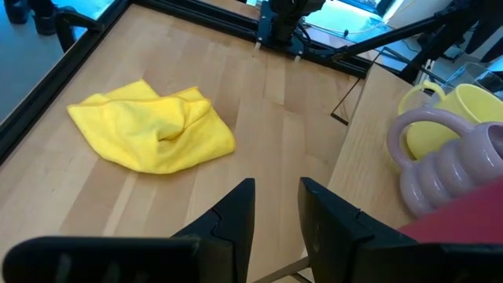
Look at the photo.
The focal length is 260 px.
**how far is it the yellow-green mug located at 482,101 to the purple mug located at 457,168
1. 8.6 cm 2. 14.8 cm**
2.

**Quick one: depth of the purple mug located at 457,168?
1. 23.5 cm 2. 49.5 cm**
1.

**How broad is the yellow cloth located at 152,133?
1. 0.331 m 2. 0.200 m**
2.

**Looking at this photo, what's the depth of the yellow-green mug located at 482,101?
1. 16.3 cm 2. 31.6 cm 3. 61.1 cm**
2.

